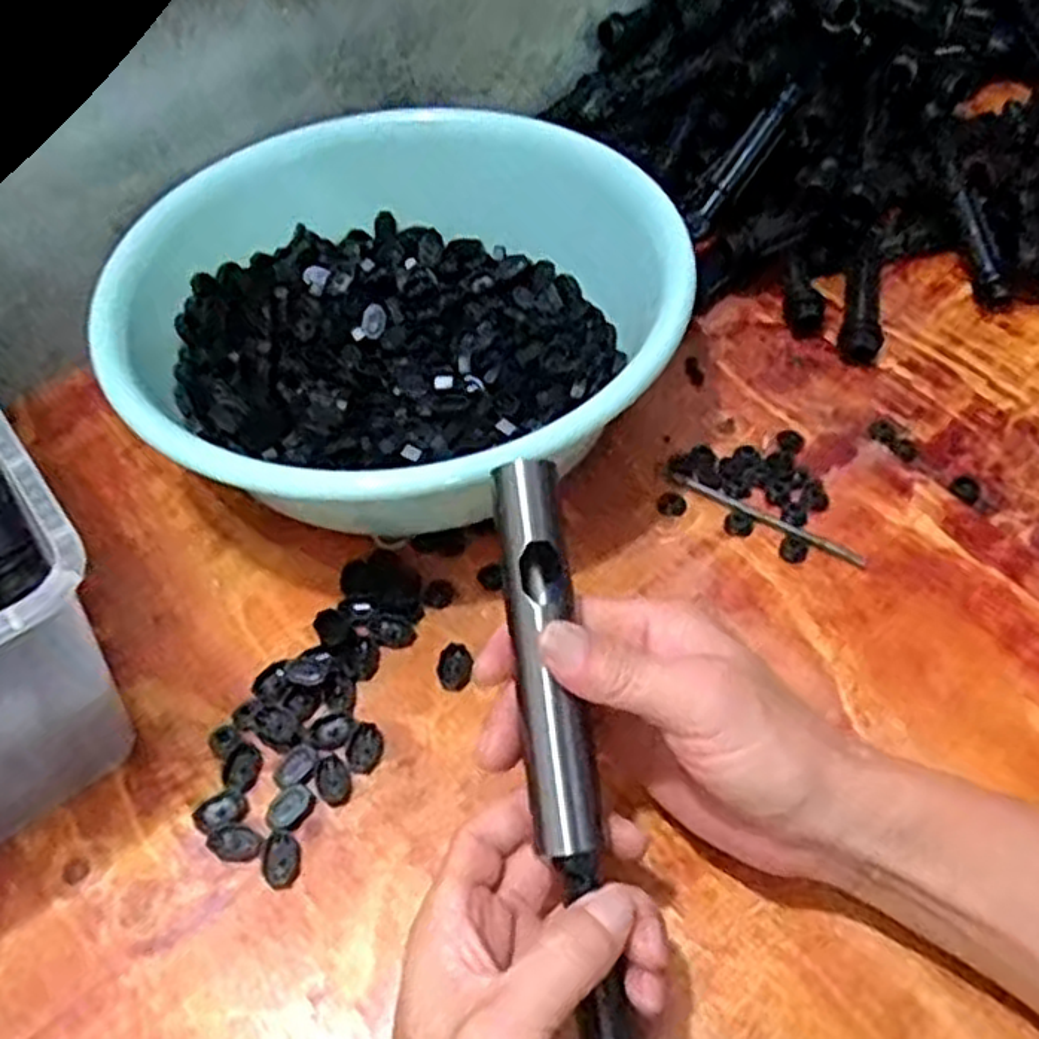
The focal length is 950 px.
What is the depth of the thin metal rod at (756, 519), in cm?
49.8
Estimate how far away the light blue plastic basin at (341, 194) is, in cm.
53.3
